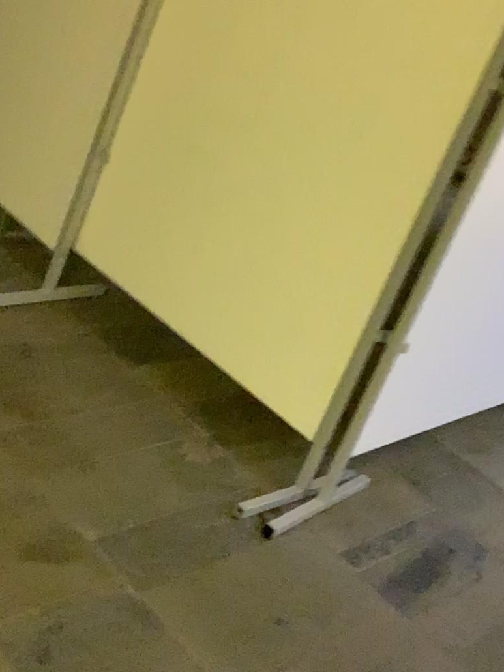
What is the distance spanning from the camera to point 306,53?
7.55 ft

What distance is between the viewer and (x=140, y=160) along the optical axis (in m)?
2.65

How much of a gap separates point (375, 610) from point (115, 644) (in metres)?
0.59

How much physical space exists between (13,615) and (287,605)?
55 centimetres

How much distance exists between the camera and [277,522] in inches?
91.1

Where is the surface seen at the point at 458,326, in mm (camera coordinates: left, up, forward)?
(-494, 21, 2476)

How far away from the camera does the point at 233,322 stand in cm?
251

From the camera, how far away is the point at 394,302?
7.28 feet

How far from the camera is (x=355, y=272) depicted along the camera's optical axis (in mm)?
2276

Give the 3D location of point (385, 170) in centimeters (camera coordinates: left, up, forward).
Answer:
(-29, 35, 220)

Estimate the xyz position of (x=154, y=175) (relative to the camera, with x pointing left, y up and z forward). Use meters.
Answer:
(0.25, 0.41, 2.63)

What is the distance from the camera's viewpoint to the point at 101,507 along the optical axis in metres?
2.14

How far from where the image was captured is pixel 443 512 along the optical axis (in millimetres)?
2631

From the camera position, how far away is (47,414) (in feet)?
7.74
